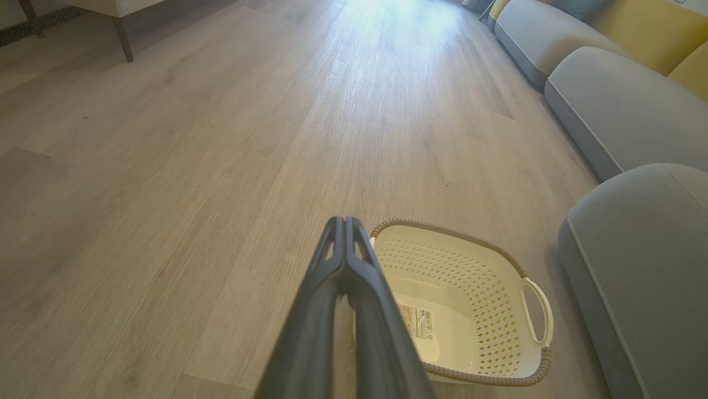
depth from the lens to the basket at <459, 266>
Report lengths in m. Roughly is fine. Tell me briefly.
That's 0.55 metres.
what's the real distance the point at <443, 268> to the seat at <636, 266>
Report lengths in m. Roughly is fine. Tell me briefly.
That's roughly 0.36 metres.
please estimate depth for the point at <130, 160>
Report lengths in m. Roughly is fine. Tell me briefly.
Estimated at 0.63 metres.
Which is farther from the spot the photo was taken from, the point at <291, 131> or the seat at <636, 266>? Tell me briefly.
Probably the point at <291, 131>.
